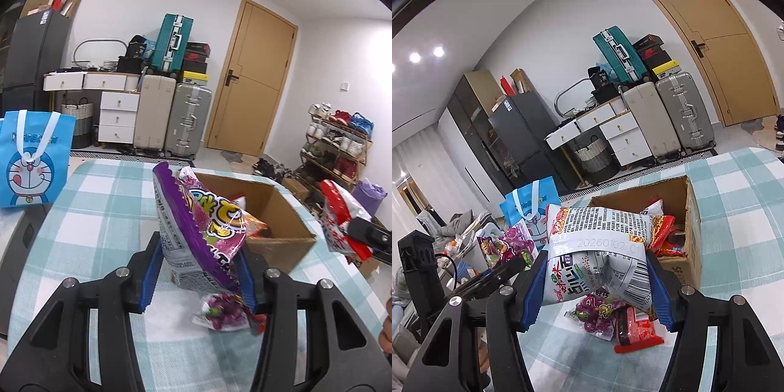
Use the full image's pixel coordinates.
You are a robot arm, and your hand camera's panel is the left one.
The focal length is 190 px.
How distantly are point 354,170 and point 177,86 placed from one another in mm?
2313

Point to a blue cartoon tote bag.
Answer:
[29, 163]

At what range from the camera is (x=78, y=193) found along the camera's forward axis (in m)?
0.443

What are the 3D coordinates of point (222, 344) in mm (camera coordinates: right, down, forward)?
(41, 235, 222)

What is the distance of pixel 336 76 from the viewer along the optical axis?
5.431 feet

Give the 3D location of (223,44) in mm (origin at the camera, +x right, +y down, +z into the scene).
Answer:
(435, -2433, 2243)

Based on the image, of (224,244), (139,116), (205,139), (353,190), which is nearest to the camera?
(224,244)

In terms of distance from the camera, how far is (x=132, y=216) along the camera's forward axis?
43.4 cm

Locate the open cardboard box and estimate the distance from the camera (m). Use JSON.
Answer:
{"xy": [282, 244], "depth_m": 0.268}

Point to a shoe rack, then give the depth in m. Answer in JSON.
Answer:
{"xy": [336, 145], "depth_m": 1.546}

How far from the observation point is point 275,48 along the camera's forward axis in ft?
7.707

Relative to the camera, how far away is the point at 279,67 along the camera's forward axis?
2554 millimetres

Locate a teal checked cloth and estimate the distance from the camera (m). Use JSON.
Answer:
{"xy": [98, 205], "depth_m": 0.430}

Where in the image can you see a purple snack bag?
(201, 229)

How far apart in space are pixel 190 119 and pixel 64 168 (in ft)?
6.663

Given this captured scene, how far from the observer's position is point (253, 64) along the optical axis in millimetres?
2498

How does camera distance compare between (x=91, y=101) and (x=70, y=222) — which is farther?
(x=91, y=101)

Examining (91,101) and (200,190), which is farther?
(91,101)

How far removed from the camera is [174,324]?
241mm

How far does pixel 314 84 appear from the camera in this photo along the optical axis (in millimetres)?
2112

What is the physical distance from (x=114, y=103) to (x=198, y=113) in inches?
42.80

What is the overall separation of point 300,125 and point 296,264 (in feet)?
9.590
